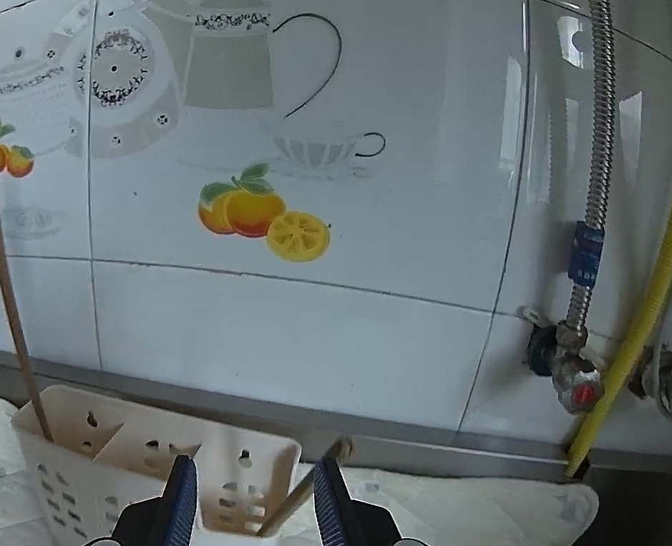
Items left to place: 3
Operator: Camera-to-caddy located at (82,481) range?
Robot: 21.6 centimeters
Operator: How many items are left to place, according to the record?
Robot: There are 3 items left to place.
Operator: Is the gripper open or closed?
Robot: It is open.
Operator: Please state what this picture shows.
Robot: The picture shows a gripper in front of a pale, perforated plastic holder containing stick-like items, set against a tiled wall with water or gas fittings at the right.
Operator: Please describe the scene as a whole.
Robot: A white tiled wall decorated with printed fruit and crockery fills most of the view, with a braided metal hose, a valve and a yellow hose on the right. Below it, a pale plastic holder with compartments and holes contains two thin stick-like items and rests near a white, cloth-like surface. The two dark tips of a gripper enter from the bottom edge.
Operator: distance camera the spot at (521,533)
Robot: 33.4 centimeters
